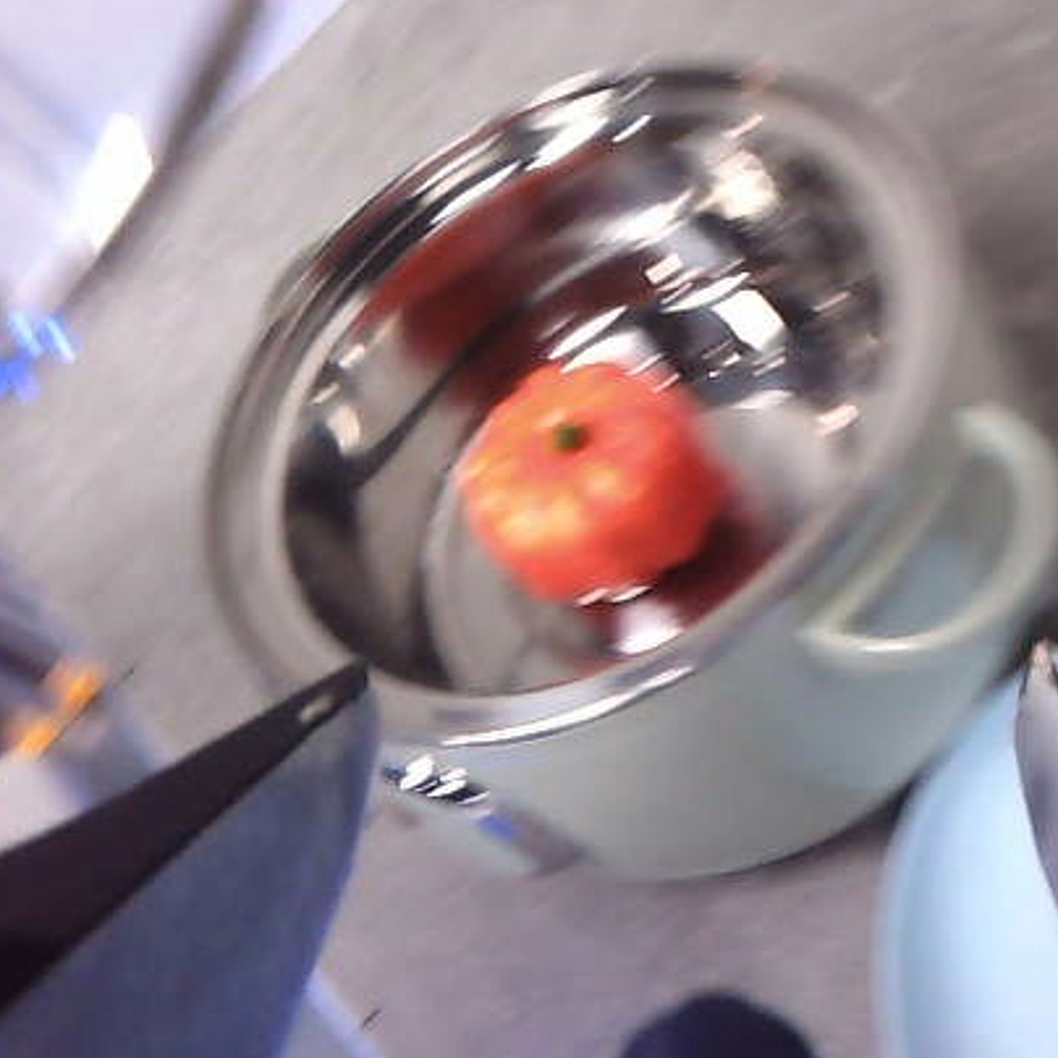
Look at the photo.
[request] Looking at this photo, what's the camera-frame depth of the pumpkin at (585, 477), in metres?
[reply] 0.351m
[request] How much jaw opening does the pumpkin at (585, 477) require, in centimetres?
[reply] 7.7cm
